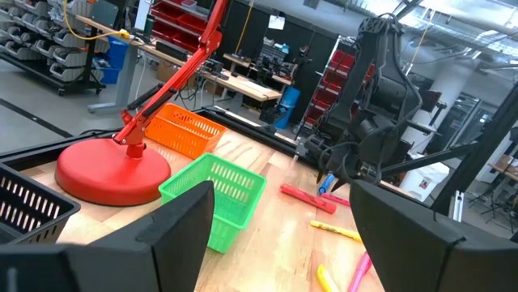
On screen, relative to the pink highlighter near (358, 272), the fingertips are higher.
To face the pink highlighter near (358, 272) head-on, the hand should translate 5 inches right and 10 inches down.
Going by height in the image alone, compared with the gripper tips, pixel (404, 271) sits lower.
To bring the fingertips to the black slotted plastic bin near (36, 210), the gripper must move 9 inches left, 3 inches down and 5 inches forward.
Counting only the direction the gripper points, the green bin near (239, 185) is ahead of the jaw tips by 12 inches.
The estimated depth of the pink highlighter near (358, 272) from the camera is 15 inches.
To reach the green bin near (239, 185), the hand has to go left.
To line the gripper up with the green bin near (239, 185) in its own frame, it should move 2 inches left and 6 inches down.
